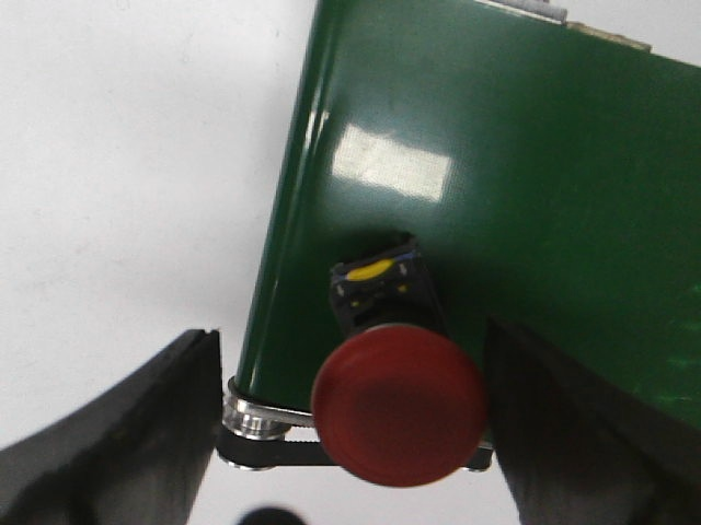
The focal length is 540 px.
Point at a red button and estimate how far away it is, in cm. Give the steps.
Position in the image: (400, 398)
Endpoints: (312, 406), (485, 406)
Size in pixels = 485 − 312 = 173 px
Real size ≈ 4.0 cm
Depth = focal length × real size ÷ size in pixels = 540 × 4.0 ÷ 173 = 12.5 cm
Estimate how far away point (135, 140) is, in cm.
24.2
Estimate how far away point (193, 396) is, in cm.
10.5
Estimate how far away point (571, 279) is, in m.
0.20
